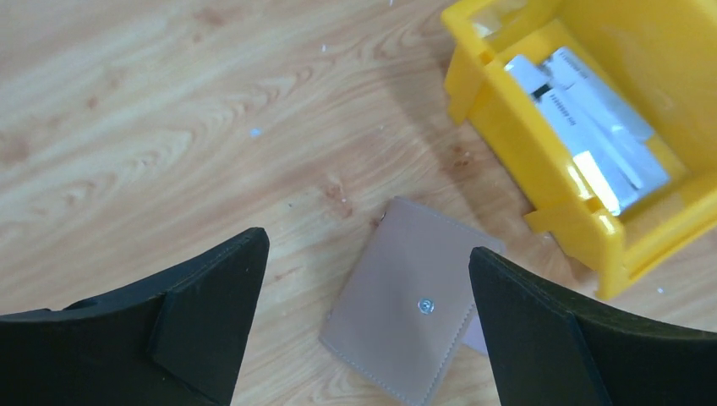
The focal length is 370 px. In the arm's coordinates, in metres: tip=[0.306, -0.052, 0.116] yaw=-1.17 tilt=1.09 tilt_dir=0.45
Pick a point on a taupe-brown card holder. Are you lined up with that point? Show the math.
Taupe-brown card holder: pixel (397, 304)
Going straight down, the gripper lands at: (377, 264)
Offset right in the picture ≈ 0.013 m
Offset up in the picture ≈ -0.024 m
Picture right, in the arm's axes = (cos(yaw), sin(yaw)) = (cos(-1.17), sin(-1.17)) = (0.390, -0.921)
Picture up, in the arm's axes = (-sin(yaw), cos(yaw)) = (0.921, 0.390)
Move = offset right × picture right + offset up × picture up = 0.013 × (0.390, -0.921) + (-0.024) × (0.921, 0.390) = (-0.017, -0.021) m
Target = tip + move = (0.306, -0.052) + (-0.017, -0.021) = (0.289, -0.073) m
Distance to move = √((-0.017)² + (-0.021)²) = 0.027 m
Lined up (within 0.02 m)? 0.027 ≥ 0.02, so no
